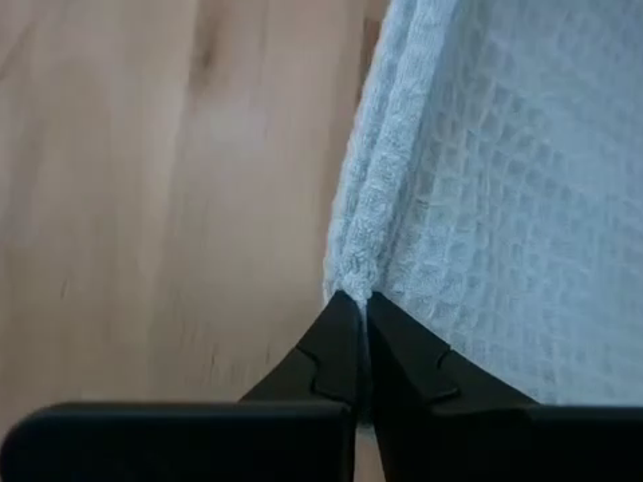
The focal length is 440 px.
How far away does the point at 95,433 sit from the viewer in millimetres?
34

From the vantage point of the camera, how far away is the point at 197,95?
0.121 m

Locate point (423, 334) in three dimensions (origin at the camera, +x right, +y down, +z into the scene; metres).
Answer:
(0.019, 0.017, 0.081)

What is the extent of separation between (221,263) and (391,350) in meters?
0.060

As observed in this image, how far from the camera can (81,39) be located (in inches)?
4.36

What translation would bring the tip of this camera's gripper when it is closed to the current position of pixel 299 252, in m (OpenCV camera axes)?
(-0.016, -0.017, 0.017)

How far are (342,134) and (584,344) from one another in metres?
0.119

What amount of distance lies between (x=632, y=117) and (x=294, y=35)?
0.465ft

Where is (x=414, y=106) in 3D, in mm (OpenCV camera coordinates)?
(27, -39, 127)

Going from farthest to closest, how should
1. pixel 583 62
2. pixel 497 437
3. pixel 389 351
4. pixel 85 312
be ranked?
1. pixel 583 62
2. pixel 85 312
3. pixel 389 351
4. pixel 497 437

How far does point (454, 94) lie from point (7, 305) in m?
0.139

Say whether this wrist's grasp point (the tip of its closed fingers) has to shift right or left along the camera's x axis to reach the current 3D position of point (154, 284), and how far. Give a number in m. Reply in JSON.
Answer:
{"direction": "left", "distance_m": 0.053}

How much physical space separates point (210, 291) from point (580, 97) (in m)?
0.155

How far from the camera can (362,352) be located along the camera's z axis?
0.088 meters

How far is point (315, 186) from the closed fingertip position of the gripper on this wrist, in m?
0.044

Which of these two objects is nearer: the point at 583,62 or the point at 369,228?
the point at 369,228

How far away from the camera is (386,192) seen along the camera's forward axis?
122 millimetres

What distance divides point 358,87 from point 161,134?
63 millimetres

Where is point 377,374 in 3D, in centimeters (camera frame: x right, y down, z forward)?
(1.1, 2.6, 8.4)

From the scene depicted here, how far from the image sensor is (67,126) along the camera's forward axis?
10.7 cm

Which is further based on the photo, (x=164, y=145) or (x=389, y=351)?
(x=164, y=145)

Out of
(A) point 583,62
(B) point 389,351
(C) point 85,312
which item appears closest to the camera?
(B) point 389,351

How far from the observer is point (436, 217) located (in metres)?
0.135

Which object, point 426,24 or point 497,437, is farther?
point 426,24

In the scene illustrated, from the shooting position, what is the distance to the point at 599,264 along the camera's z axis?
16.6 cm

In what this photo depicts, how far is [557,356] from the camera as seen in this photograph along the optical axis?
0.155 metres

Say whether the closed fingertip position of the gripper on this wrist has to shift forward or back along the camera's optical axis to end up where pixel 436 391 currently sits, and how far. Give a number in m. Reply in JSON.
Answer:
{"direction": "back", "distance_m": 0.049}
